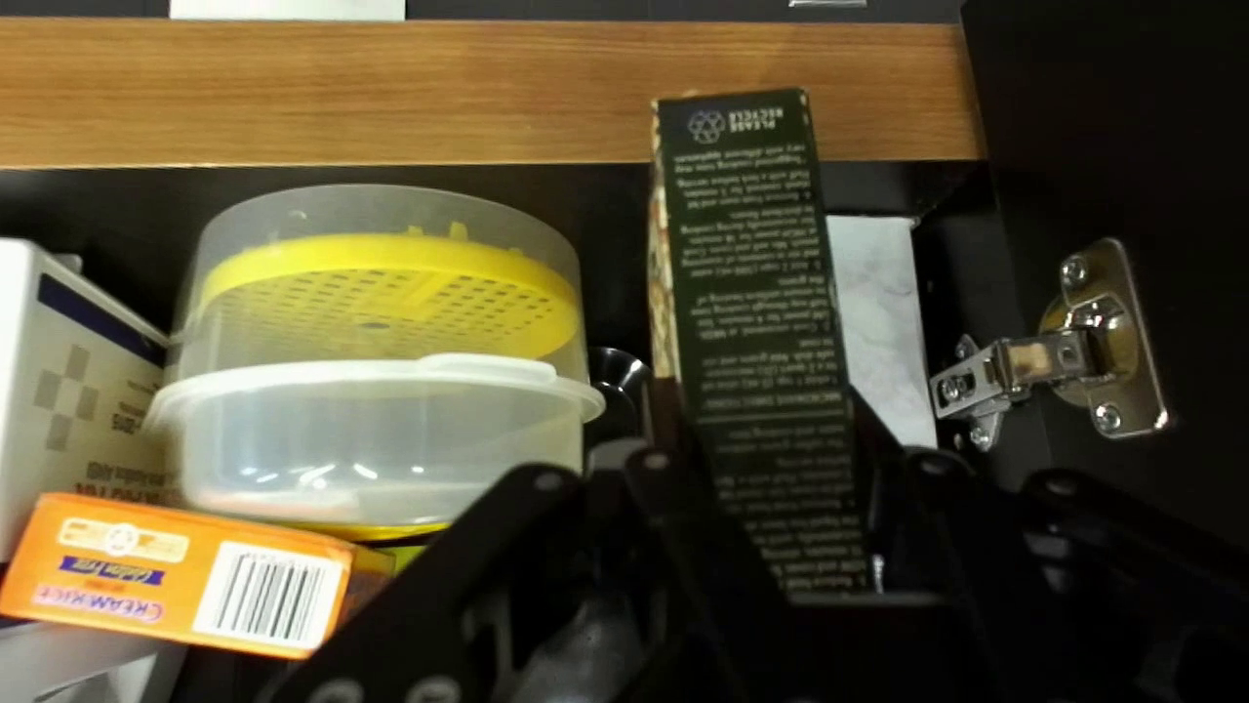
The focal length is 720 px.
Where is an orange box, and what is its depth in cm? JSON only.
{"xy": [185, 570], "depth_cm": 24.2}
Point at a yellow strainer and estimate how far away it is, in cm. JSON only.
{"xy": [390, 283], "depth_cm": 24.8}
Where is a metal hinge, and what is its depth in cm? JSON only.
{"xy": [1072, 352], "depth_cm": 20.7}
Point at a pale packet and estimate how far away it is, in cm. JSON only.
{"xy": [883, 321], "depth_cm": 27.7}
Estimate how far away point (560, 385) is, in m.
0.262
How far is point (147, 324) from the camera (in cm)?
34.1
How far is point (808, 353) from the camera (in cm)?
14.2
